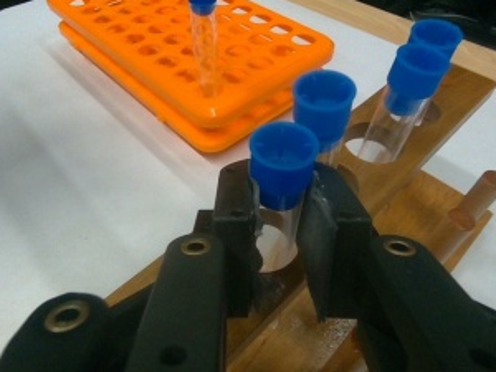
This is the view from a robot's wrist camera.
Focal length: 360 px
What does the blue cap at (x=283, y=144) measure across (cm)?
Roughly 1.3 centimetres
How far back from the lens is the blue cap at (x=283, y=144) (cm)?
Roughly 7.5 centimetres
